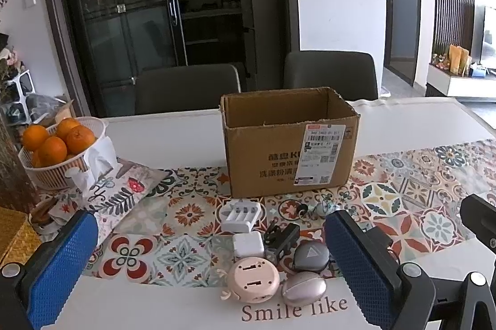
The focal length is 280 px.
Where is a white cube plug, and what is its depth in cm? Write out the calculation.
Pixel: (248, 244)
Edge pixels: (233, 246), (263, 243)
Size in pixels = sqrt((263 - 233)^2 + (246 - 243)^2) = 30 px
True size: about 4.4 cm
Depth = focal length * true size / size in pixels = 280 * 4.4 / 30 = 41.1 cm
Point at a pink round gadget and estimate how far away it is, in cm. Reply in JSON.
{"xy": [253, 279], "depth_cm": 32.7}
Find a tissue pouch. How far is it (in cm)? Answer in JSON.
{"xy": [114, 188], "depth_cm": 48.4}
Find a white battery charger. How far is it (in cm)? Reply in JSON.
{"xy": [240, 214], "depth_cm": 45.7}
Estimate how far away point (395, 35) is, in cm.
308.9
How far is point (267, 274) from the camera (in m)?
0.33
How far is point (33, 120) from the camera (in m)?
1.67
